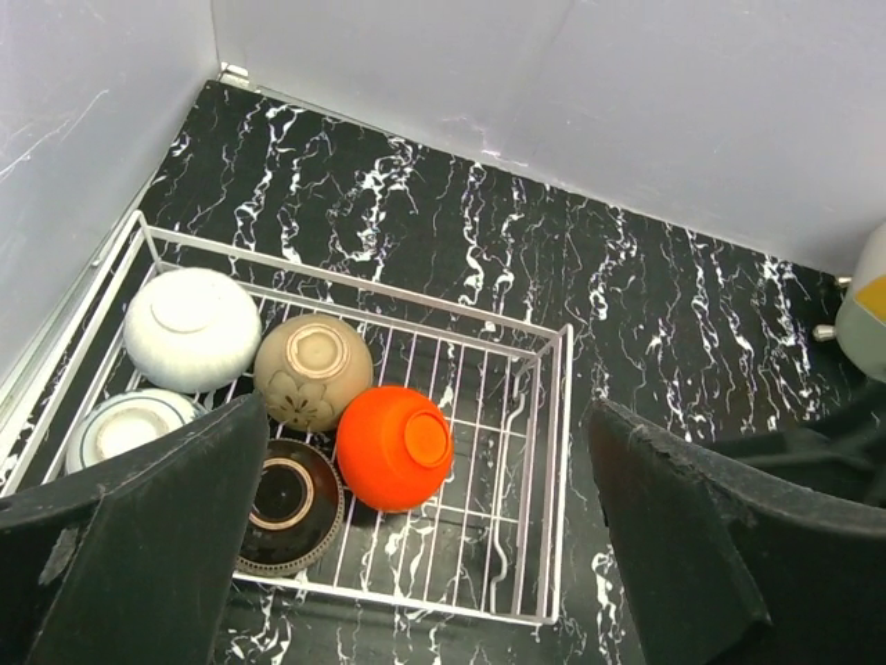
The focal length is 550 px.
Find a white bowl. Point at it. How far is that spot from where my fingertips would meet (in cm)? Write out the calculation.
Where the fingertips would meet: pixel (426, 405), depth: about 14.9 cm
White bowl: pixel (191, 329), depth: about 44.3 cm
Ahead = object depth - fingertip depth = 44.3 - 14.9 = 29.4 cm
Right of the fingertips: about -19.6 cm
Down from the fingertips: about -2.5 cm
Total distance = sqrt(ahead^2 + right^2 + down^2) = sqrt(29.4^2 + (-19.6)^2 + (-2.5)^2) = 35.4 cm
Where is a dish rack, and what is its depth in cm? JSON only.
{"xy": [475, 553], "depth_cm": 52.7}
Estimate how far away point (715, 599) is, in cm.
8.0
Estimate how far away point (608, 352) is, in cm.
67.0
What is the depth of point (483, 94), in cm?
68.8
